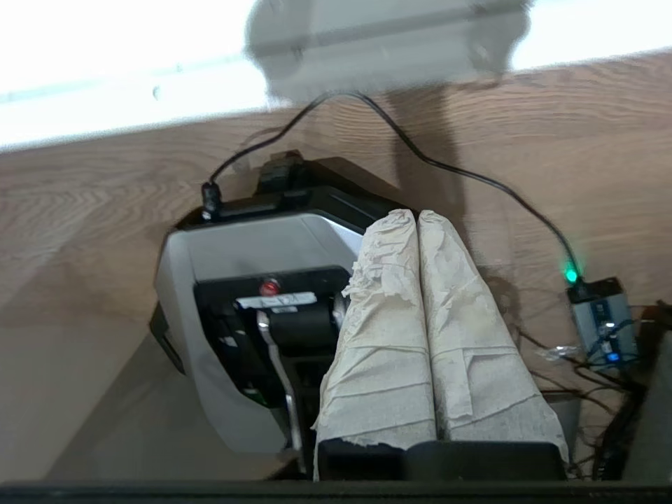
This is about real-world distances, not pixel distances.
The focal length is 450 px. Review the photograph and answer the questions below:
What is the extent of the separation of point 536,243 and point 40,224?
1.109 meters

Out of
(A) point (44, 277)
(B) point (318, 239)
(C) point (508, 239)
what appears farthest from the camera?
(A) point (44, 277)

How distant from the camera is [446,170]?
80.0 cm

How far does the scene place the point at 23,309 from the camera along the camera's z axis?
4.287 ft

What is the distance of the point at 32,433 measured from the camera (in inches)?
39.97

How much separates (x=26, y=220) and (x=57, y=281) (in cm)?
18.6

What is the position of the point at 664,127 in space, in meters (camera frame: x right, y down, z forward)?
(0.525, -0.199, 0.669)

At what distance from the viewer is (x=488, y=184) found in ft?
2.610

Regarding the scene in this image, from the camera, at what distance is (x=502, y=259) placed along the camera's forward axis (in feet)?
2.873

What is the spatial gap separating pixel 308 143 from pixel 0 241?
2.828ft

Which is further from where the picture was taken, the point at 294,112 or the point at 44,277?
the point at 44,277

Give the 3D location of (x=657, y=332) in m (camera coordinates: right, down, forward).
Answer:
(0.640, 0.160, 0.833)

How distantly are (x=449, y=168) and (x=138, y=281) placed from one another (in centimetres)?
81.0

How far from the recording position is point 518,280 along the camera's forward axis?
0.894 meters

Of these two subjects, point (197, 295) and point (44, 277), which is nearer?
point (197, 295)

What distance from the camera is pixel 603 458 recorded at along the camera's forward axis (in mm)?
1059

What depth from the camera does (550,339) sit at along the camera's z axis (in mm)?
957

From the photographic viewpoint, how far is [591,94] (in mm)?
668

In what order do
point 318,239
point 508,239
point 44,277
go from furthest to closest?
point 44,277, point 508,239, point 318,239

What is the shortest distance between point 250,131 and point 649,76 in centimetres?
66.6

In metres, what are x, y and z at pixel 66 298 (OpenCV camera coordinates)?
(-0.708, 0.123, 1.248)

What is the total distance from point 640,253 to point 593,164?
0.214 meters

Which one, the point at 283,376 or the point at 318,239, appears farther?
the point at 283,376
